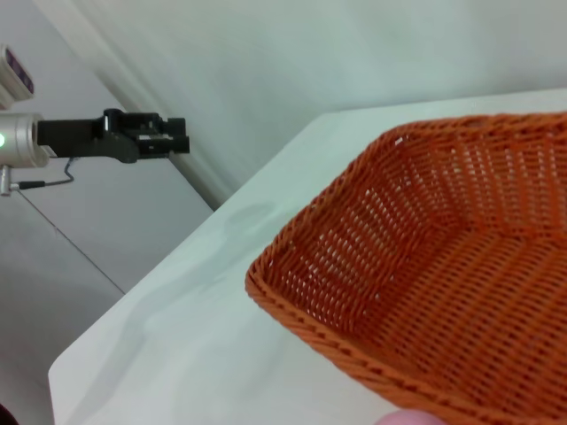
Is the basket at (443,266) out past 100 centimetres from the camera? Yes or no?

no

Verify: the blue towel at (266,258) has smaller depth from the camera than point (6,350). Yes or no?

no blue towel in view

